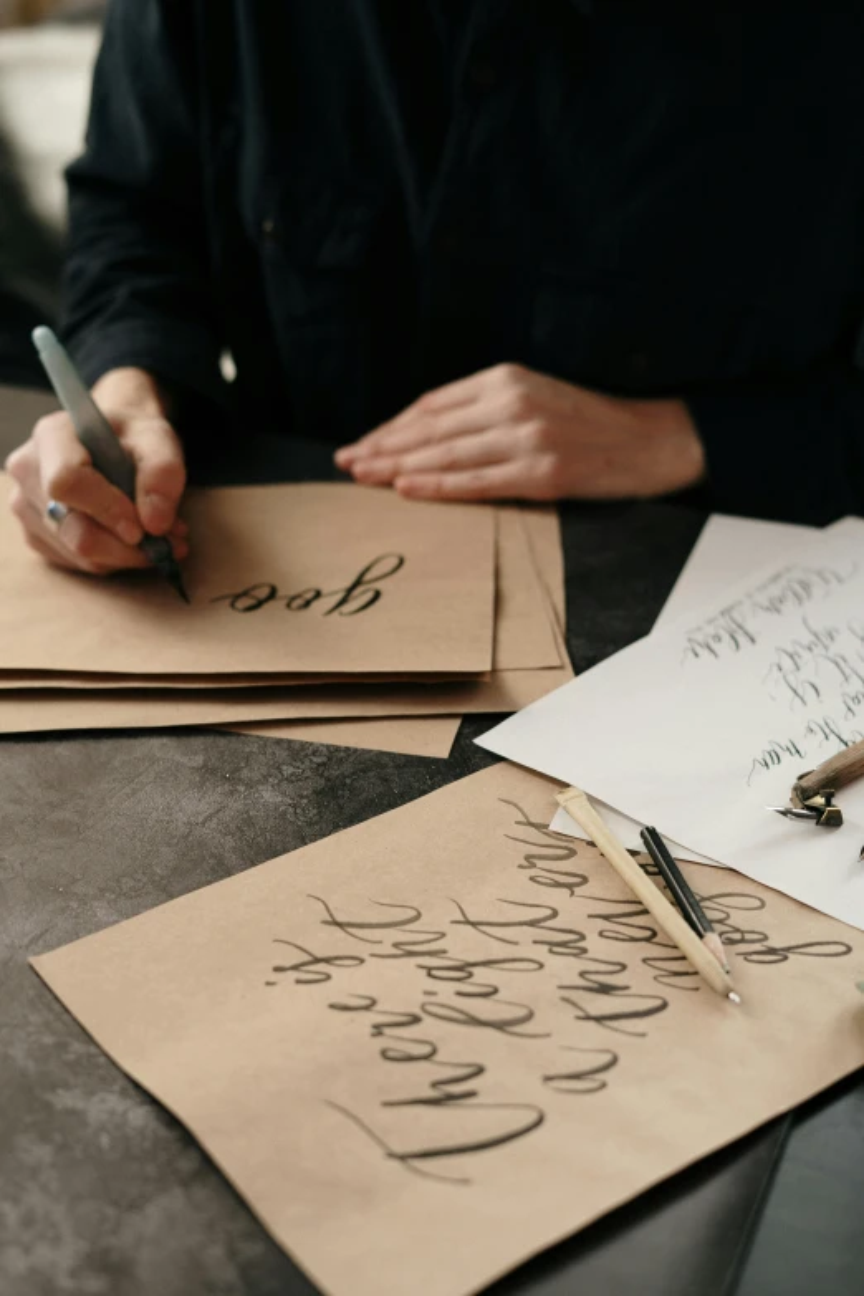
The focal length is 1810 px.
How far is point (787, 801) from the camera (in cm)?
72.4
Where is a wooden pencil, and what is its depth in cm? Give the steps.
Pixel: (648, 892)
Edges: (563, 790), (737, 1002)
Size in pixels = √((737 − 563)² + (1002 − 790)²) = 274 px
Actual size ≈ 10.2 cm
Distance = focal length × actual size ÷ size in pixels = 1810 × 10.2 ÷ 274 = 67.4 cm
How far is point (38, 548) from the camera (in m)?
0.856
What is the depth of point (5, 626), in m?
0.807
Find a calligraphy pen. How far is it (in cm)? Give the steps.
Pixel: (100, 444)
Edges: (37, 328), (186, 600)
Size in pixels = √((186 − 37)² + (600 − 328)²) = 310 px
Actual size ≈ 14.5 cm
Distance = focal length × actual size ÷ size in pixels = 1810 × 14.5 ÷ 310 = 84.7 cm
